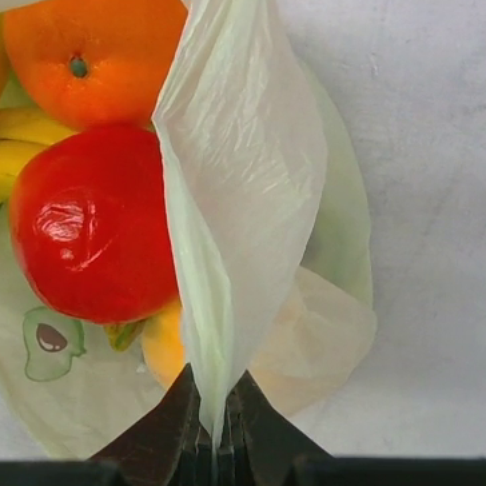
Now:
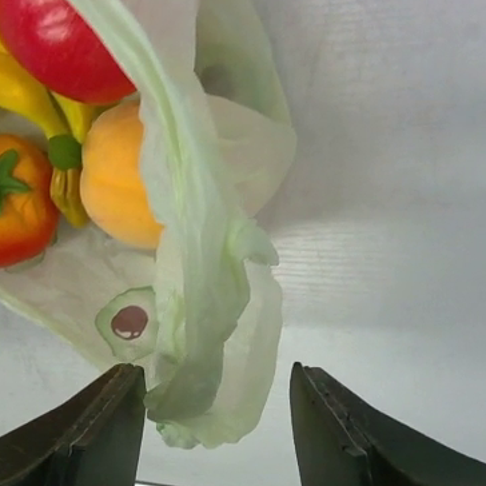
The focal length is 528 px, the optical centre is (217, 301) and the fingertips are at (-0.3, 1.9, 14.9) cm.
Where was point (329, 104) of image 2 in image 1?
[443, 257]
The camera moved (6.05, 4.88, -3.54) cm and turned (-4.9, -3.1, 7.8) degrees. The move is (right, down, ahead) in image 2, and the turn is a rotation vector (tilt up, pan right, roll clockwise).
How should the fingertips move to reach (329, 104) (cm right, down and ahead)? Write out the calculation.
Same point in image 1: (443, 257)
Lens distortion: small
Without the rotation = (443, 257) rotated by (4.9, 3.1, -7.8) degrees = (469, 176)
Shift in x = 469 - 329 = 140 px
Pixels from centre = 469 - 217 = 252 px
Depth = (focal length · move right - pixels from centre · move ahead) / shift = (528 · 6.05 - 252 · (-3.54)) / 140 = (3194.4 - (-892.08)) / 140 = 4086.48 / 140 = 29.2 cm
Right of the camera = (x - centre x) · depth / focal length = (329 - 217) · 29.2 / 528 = 6.2 cm
Down from the camera = (y - centre y) · depth / focal length = (104 - 301) · 29.2 / 528 = -10.9 cm
Offset = (right, down, depth) - fingertips = (6.2, -10.9, 29.2) - (-0.3, 1.9, 14.9) = (6.5, -12.8, 14.3) cm
Between the fingers? no
